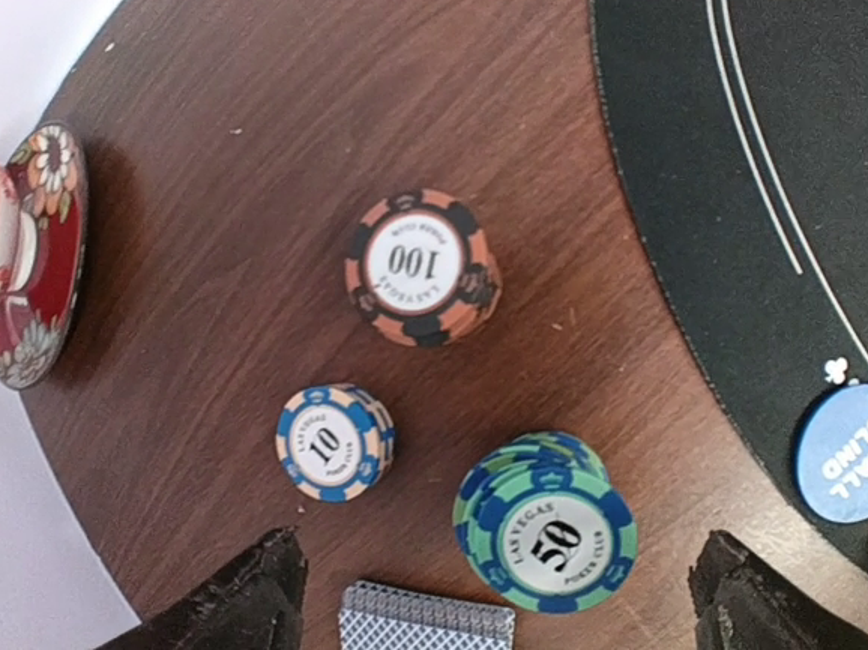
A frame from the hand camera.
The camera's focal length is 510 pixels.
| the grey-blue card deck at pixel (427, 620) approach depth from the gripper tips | 3 centimeters |
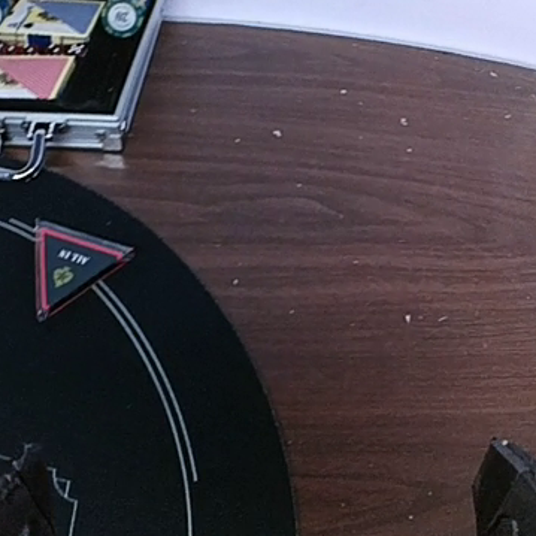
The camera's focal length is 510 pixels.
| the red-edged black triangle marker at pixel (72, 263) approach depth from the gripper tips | 19 centimeters |
